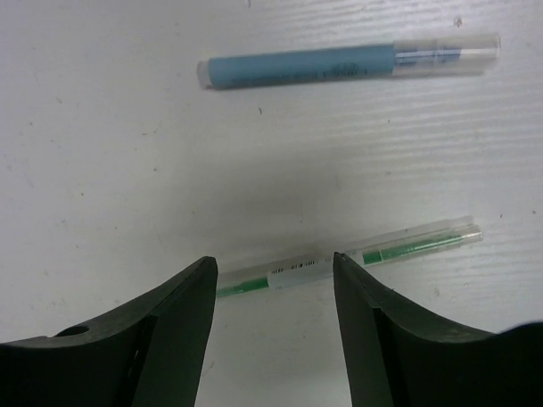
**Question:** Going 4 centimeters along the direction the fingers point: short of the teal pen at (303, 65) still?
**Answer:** Yes

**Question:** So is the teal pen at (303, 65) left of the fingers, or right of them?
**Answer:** Right

